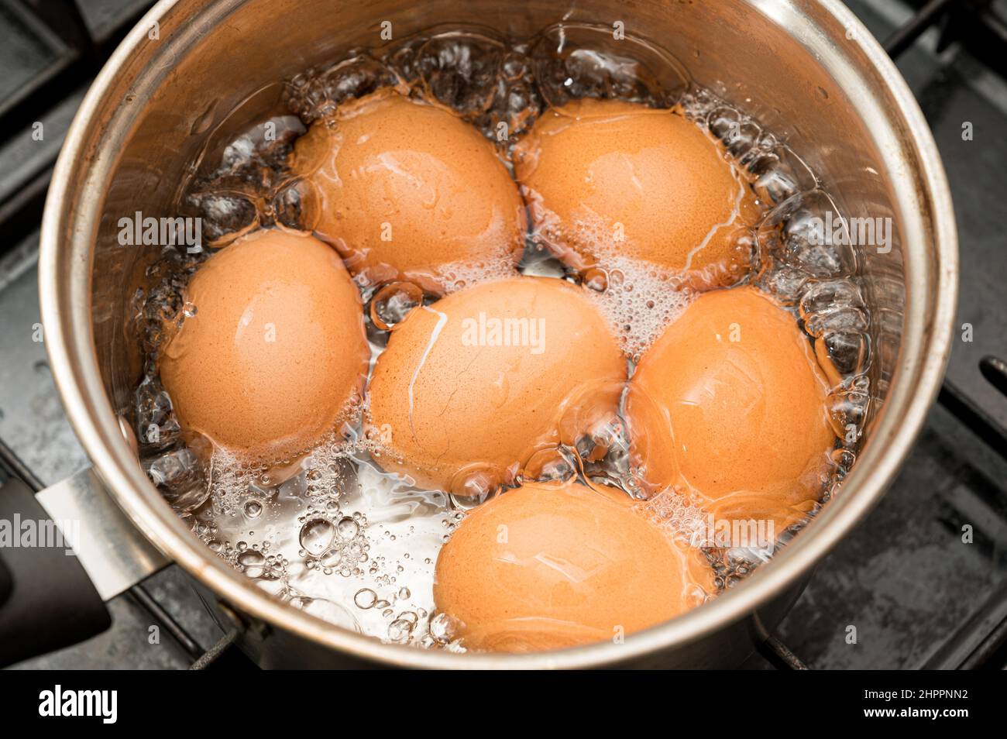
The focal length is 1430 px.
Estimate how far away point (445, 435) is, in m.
0.304
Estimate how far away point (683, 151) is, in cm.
32.7
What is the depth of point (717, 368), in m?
0.305
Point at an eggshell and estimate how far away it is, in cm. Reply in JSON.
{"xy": [563, 571], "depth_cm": 28.6}
